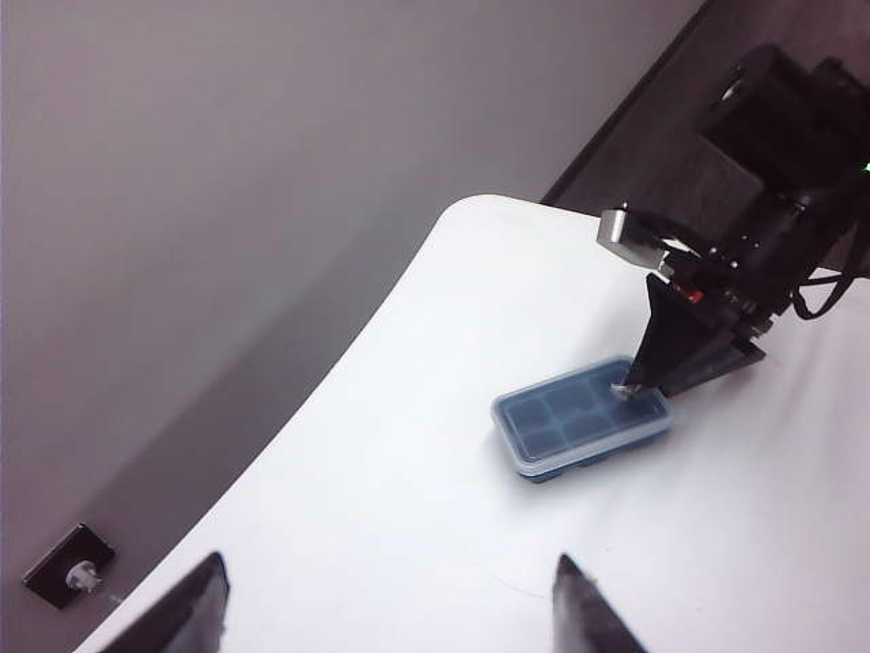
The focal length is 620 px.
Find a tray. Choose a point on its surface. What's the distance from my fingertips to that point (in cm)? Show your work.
Where the fingertips would meet: at (386, 575), depth ≈ 9.5 cm
Tray: at (582, 430), depth ≈ 42.7 cm
Ahead = object depth - fingertip depth = 42.7 - 9.5 = 33.2 cm
Right of the fingertips ≈ 10.3 cm
Down from the fingertips ≈ 3.3 cm
Straight-line distance = √(ahead² + right² + down²) = √(33.2² + 10.3² + 3.3²) = 34.9 cm
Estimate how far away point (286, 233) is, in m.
0.912
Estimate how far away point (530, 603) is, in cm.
37.7
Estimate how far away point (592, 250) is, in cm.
60.0
